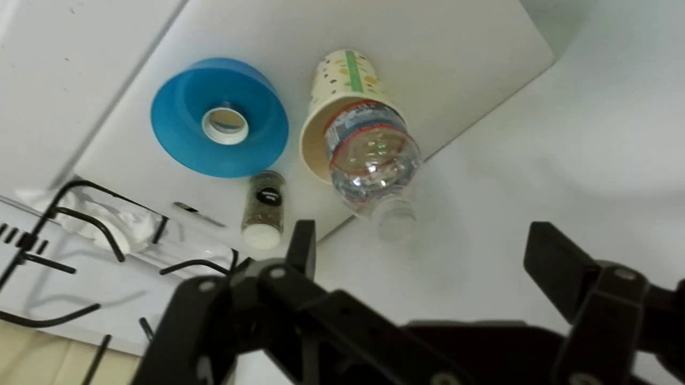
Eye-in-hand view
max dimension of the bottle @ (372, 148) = 10 cm
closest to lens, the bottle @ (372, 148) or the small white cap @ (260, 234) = The bottle
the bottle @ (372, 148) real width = 6 cm
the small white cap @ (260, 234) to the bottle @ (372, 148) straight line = 20 cm
